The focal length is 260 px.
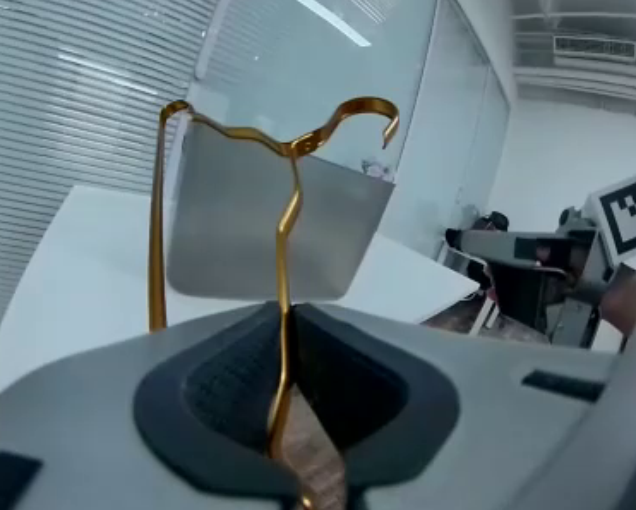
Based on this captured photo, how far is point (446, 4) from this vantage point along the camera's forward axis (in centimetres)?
103.5

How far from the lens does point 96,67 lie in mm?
382

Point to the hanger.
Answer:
[283, 242]

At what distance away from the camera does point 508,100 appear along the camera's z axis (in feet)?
7.414

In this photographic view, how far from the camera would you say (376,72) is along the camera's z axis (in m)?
0.935

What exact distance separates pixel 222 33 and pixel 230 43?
0.131 feet

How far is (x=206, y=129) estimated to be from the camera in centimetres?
25.8

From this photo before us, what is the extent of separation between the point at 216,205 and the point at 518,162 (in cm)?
352.8

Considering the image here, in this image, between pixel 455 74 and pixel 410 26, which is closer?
pixel 410 26

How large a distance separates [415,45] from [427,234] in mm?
1285

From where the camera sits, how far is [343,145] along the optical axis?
1.001 m

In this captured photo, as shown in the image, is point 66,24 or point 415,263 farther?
point 415,263

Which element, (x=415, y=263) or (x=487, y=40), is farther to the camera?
(x=487, y=40)

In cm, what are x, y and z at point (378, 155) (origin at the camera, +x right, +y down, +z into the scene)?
(29.7, -46.2, 116.5)

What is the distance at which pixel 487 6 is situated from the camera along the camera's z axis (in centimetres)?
133.5

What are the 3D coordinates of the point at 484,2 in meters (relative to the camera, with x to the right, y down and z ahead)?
(1.465, -1.892, 1.280)

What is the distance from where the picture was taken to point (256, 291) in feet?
1.286

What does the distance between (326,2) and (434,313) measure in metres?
1.045
